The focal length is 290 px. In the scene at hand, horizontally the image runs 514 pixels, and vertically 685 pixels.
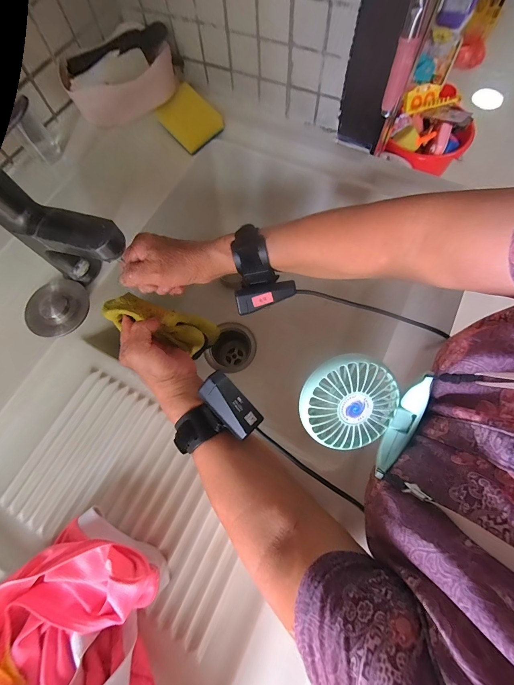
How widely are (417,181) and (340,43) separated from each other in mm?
203

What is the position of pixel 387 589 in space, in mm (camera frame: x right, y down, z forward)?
(77, 145, 172)

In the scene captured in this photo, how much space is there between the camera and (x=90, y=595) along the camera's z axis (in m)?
0.276

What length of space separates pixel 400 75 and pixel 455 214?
0.611 ft

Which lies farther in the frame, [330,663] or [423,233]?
[423,233]

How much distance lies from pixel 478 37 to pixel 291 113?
2.221 m

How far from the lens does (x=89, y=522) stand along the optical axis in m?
0.296

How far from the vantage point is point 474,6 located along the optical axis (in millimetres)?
1611

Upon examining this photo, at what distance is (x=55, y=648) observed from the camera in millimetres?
274

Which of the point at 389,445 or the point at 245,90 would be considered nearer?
the point at 389,445

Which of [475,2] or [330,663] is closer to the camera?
[330,663]

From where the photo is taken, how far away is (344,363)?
8.99 inches

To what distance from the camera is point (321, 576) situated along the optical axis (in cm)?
19.5

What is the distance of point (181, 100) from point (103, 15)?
0.610 ft

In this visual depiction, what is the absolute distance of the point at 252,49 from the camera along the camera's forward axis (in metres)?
0.429

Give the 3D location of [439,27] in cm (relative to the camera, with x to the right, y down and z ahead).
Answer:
(99.3, -171.6, 160.1)

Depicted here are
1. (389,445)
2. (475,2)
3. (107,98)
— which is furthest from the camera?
(475,2)

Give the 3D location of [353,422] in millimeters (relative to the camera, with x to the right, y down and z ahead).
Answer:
(78, 64, 236)

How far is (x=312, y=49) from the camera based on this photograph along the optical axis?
39.9 cm

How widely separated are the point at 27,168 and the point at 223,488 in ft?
1.645

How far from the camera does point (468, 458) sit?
189mm

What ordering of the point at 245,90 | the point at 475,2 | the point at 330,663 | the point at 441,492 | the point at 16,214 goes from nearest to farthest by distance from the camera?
1. the point at 330,663
2. the point at 441,492
3. the point at 16,214
4. the point at 245,90
5. the point at 475,2
